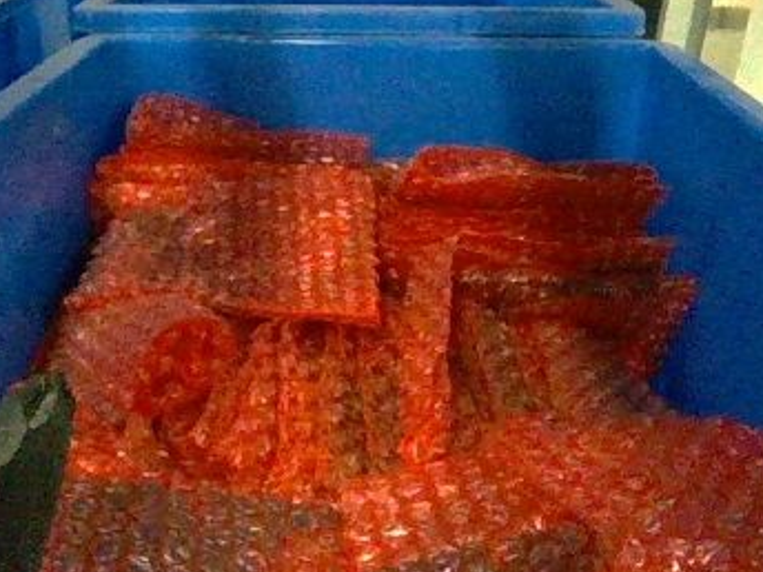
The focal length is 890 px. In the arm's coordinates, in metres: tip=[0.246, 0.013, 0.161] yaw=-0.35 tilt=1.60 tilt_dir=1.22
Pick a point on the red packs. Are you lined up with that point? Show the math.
Red packs: at (375, 429)
Going straight down, the gripper lands: below the image
Gap right in the image ≈ 0.001 m
Gap up in the image ≈ 0.161 m
Image right, in the arm's axes = (cos(yaw), sin(yaw)) = (cos(-0.35), sin(-0.35)) = (0.939, -0.343)
Image up, in the arm's axes = (-sin(yaw), cos(yaw)) = (0.343, 0.939)
Move = gap right × image right + gap up × image up = 0.001 × (0.939, -0.343) + 0.161 × (0.343, 0.939) = (0.056, 0.151) m
New position = tip + move = (0.246, 0.013) + (0.056, 0.151) = (0.302, 0.164) m
Length of the move = √(0.056² + 0.151²) = 0.161 m
Lined up (within 0.02 m)? 0.161 ≥ 0.02, so no
